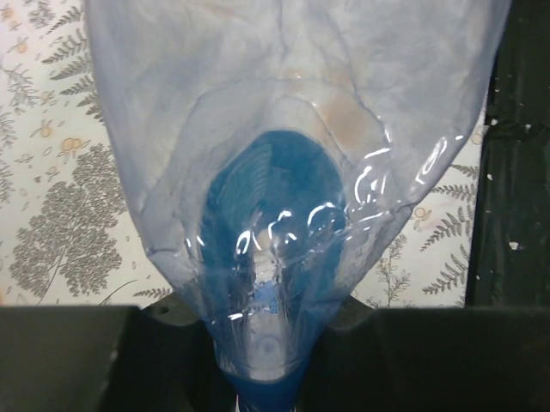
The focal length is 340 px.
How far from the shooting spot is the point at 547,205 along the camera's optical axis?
24.3 cm

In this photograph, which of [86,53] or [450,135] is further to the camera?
[86,53]

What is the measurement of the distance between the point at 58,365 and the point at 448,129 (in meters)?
0.287

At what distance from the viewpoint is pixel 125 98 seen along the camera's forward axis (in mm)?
276

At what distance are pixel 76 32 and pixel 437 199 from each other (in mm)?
337

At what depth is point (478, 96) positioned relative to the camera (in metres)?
0.263

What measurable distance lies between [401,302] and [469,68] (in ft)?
0.631

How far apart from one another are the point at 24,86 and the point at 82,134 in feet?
0.248

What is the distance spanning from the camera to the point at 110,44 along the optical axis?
28.1 centimetres

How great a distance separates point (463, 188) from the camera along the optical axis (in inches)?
9.72

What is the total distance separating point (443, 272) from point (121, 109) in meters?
0.278

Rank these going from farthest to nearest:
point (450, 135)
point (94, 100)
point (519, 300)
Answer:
point (94, 100), point (450, 135), point (519, 300)

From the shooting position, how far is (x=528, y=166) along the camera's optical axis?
250 millimetres

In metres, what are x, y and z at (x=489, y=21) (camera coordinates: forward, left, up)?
(0.271, -0.180, 0.152)

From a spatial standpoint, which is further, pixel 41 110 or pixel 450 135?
pixel 41 110

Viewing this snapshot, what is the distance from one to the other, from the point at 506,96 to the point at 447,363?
0.301 metres

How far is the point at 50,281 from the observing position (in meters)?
0.257

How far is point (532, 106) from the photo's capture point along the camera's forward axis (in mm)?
258

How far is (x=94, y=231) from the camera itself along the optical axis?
0.860 feet

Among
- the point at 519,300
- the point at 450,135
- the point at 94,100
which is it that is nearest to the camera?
the point at 519,300

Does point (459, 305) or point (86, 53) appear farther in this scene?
point (86, 53)

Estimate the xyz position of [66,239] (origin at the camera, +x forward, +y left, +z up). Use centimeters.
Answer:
(26.2, 15.8, -2.4)

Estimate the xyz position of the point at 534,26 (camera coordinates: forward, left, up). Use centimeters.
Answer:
(27.0, -21.5, 14.8)
